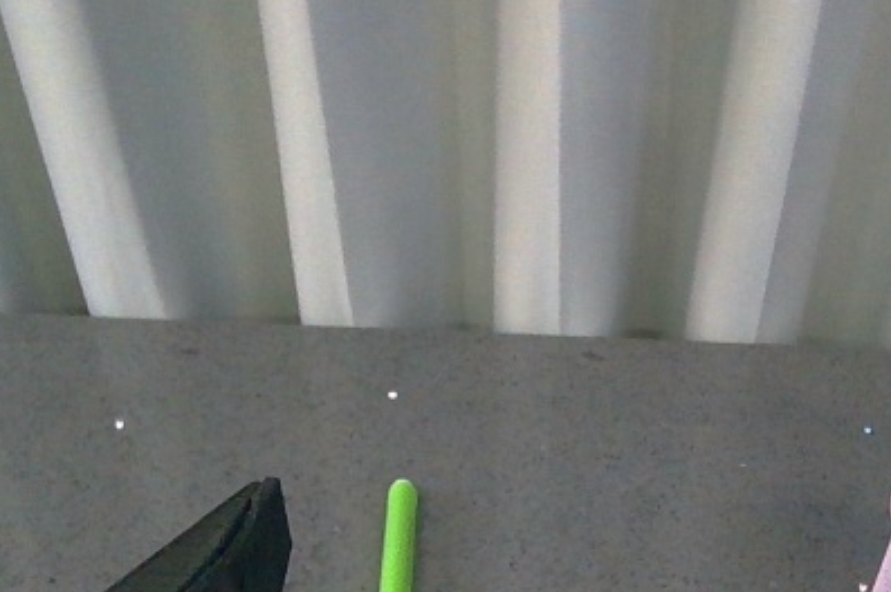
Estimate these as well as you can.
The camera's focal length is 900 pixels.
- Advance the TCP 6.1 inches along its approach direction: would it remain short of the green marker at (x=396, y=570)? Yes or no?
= yes
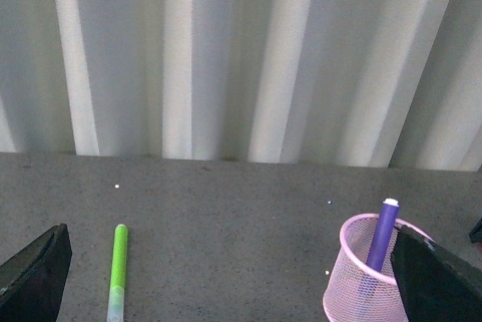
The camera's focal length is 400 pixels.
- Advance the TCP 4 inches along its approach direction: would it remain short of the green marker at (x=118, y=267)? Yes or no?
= yes
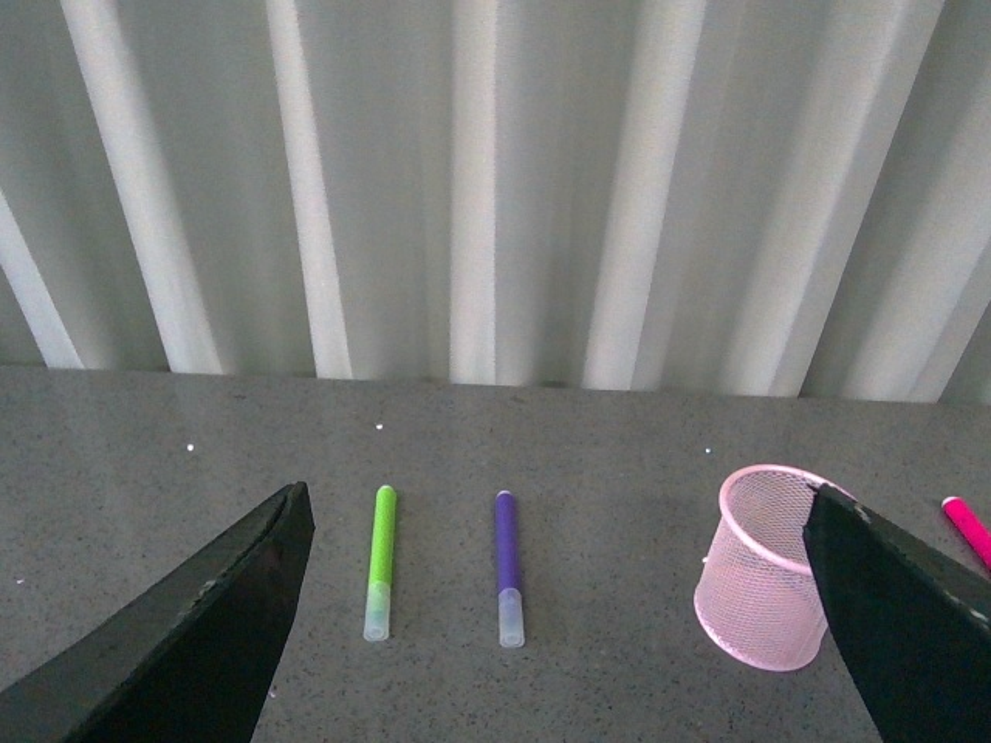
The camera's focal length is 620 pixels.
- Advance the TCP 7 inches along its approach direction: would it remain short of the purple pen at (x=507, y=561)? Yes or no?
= yes
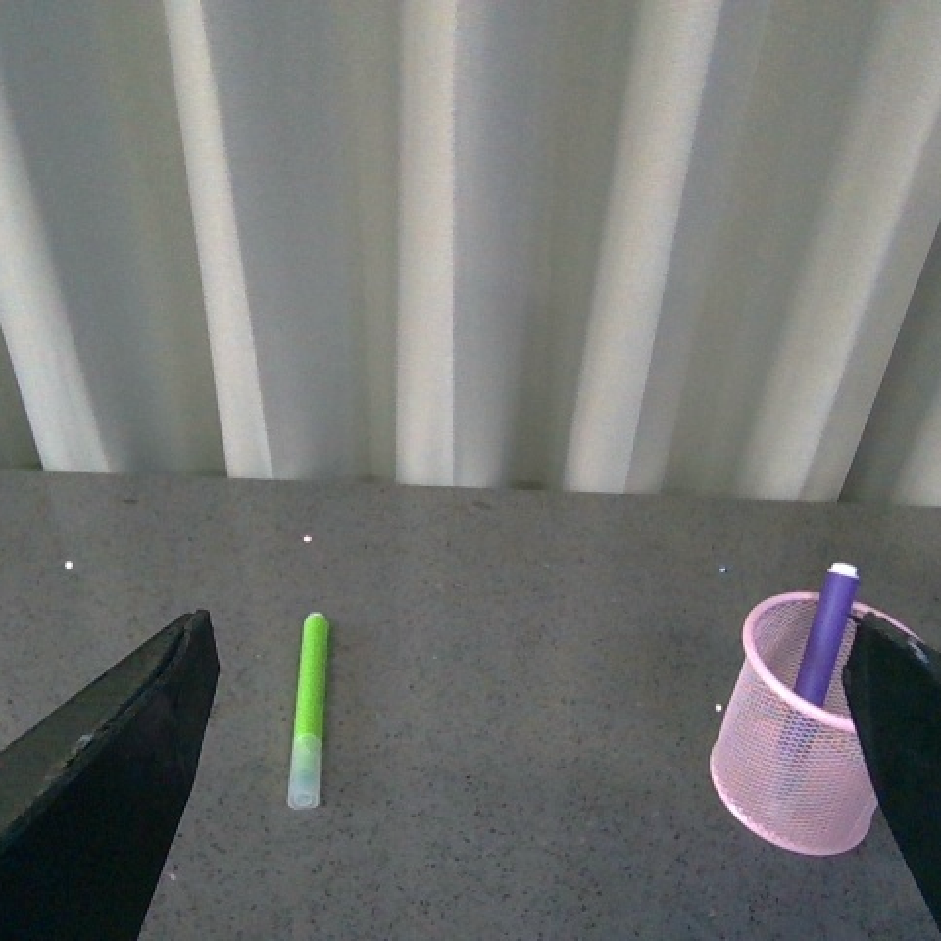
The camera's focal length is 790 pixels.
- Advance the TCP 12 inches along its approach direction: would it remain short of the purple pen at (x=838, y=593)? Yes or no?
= no
